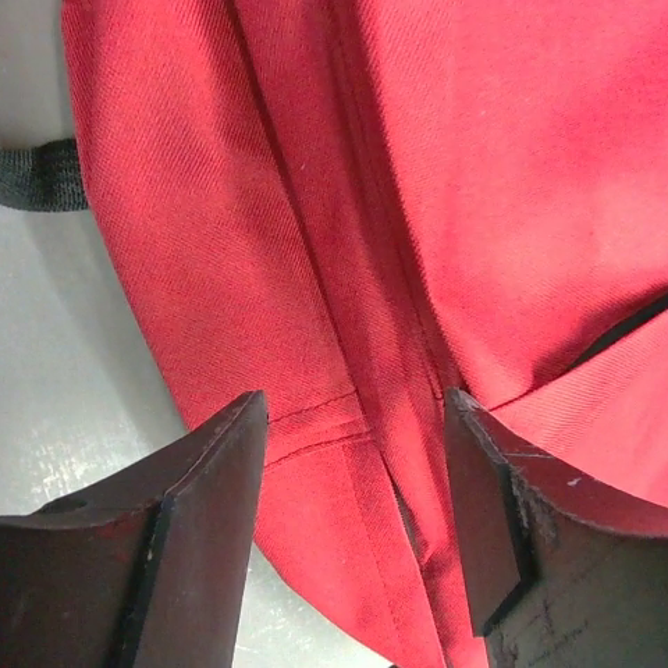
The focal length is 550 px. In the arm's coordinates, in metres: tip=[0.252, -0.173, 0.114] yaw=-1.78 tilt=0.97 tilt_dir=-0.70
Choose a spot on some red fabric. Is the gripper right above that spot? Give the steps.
Red fabric: at (365, 205)
Going straight down, the gripper lands at: (255, 378)
Offset right in the picture: about 0.022 m
Offset up in the picture: about 0.061 m
Picture right, in the arm's axes = (cos(yaw), sin(yaw)) = (cos(-1.78), sin(-1.78)) = (-0.208, -0.978)
Picture up, in the arm's axes = (-sin(yaw), cos(yaw)) = (0.978, -0.208)
Move = offset right * picture right + offset up * picture up = 0.022 * (-0.208, -0.978) + 0.061 * (0.978, -0.208) = (0.055, -0.034) m
Goal = tip + move = (0.252, -0.173) + (0.055, -0.034) = (0.307, -0.207) m
Distance to move = sqrt(0.055^2 + (-0.034)^2) = 0.065 m
Lined up (within 0.02 m)? 0.065 >= 0.02, so no
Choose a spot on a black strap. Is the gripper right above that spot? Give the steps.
Black strap: at (28, 180)
Going straight down, the gripper lands at: (255, 378)
Offset right in the picture: about -0.071 m
Offset up in the picture: about 0.071 m
Picture right, in the arm's axes = (cos(yaw), sin(yaw)) = (cos(-1.78), sin(-1.78)) = (-0.208, -0.978)
Picture up, in the arm's axes = (-sin(yaw), cos(yaw)) = (0.978, -0.208)
Move = offset right * picture right + offset up * picture up = -0.071 * (-0.208, -0.978) + 0.071 * (0.978, -0.208) = (0.084, 0.055) m
Goal = tip + move = (0.252, -0.173) + (0.084, 0.055) = (0.336, -0.118) m
Distance to move = sqrt(0.084^2 + 0.055^2) = 0.100 m
Lined up (within 0.02 m)? 0.100 >= 0.02, so no
